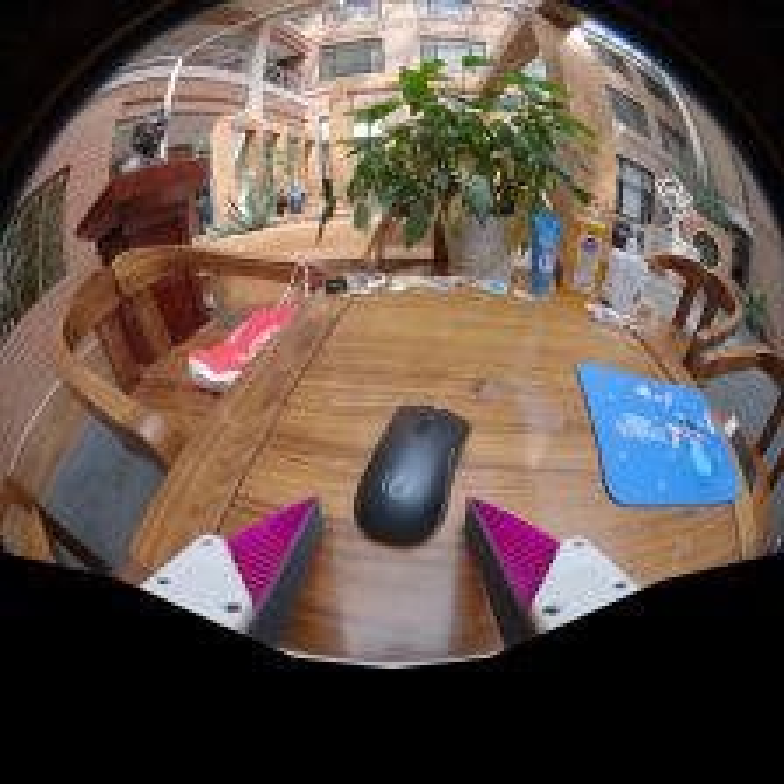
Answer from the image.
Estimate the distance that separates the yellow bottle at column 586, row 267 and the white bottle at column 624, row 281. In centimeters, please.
10.4 cm
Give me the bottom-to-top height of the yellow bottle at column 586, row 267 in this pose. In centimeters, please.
16.4 cm
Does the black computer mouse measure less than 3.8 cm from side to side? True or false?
false
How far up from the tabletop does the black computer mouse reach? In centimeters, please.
3.3 cm
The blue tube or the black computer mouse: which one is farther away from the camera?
the blue tube
